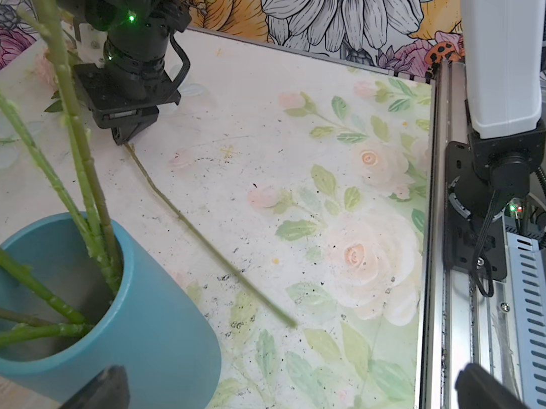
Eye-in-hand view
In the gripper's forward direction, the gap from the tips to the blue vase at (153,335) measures 2.6in.
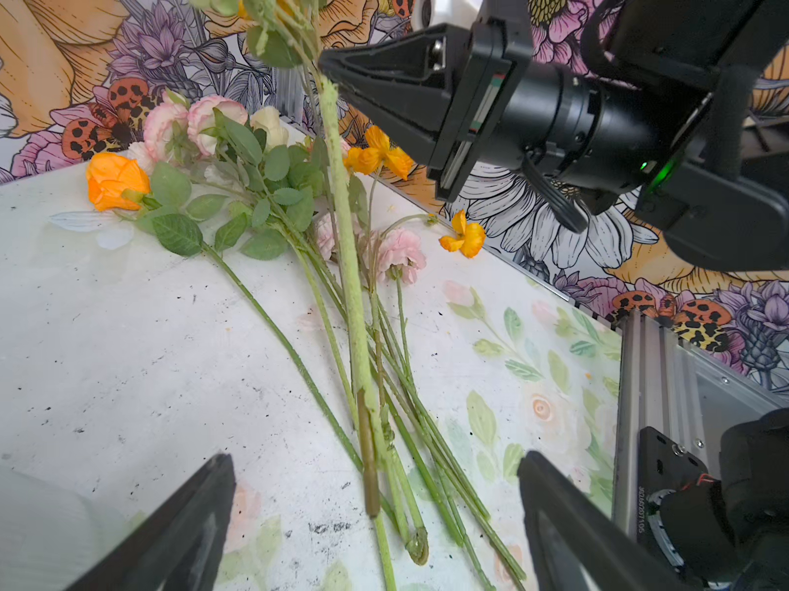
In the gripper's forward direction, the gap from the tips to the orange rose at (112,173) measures 12.4in.
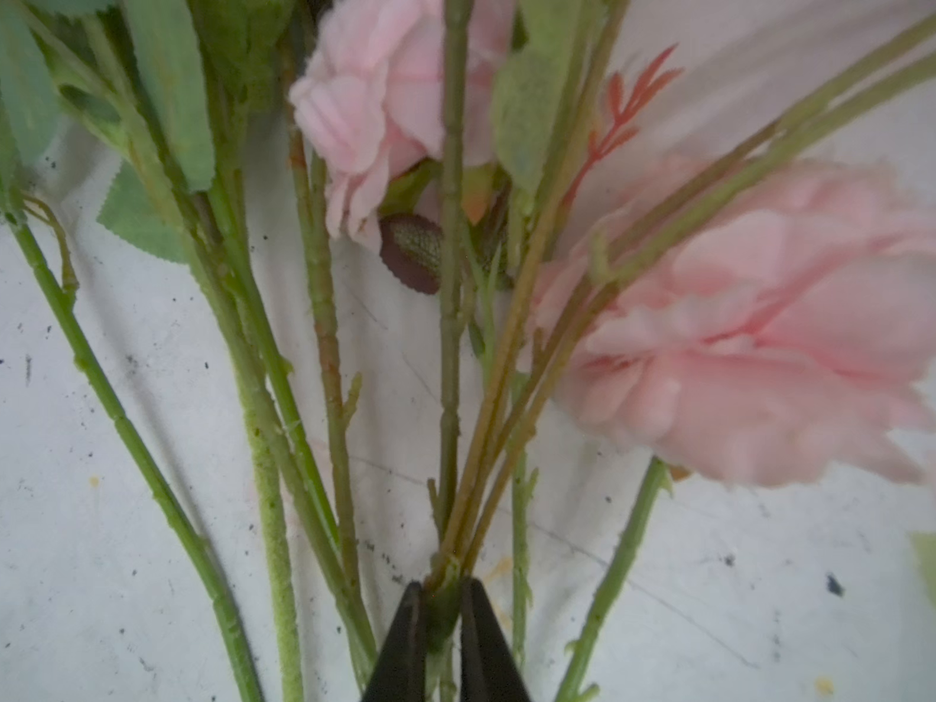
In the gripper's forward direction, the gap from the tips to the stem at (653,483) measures 1.0in.
